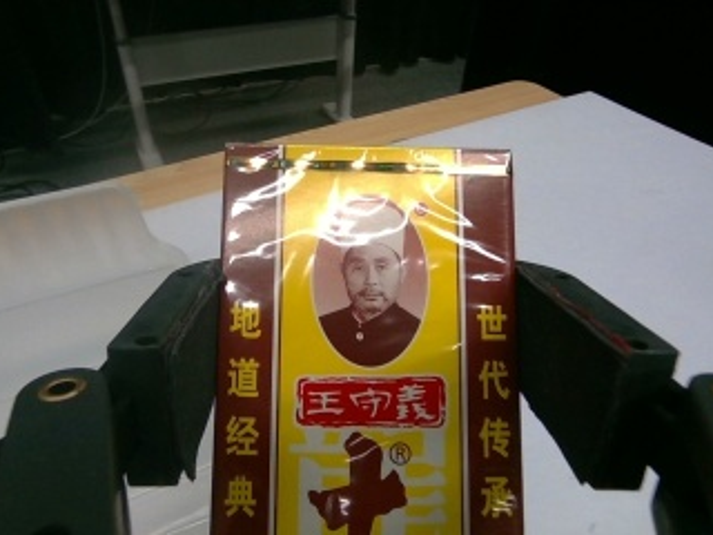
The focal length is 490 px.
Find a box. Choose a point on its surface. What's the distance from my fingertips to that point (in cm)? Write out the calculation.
Where the fingertips would meet: pixel (360, 299), depth ~ 11.4 cm
Box: pixel (368, 446), depth ~ 8.3 cm
Ahead = object depth - fingertip depth = 8.3 - 11.4 = -3.1 cm
Right of the fingertips ~ -0.1 cm
Down from the fingertips ~ 2.3 cm
Straight-line distance = sqrt(ahead**2 + right**2 + down**2) = sqrt((-3.1)**2 + (-0.1)**2 + 2.3**2) = 3.9 cm
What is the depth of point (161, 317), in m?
0.07
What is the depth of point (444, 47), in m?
2.22
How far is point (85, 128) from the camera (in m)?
1.64
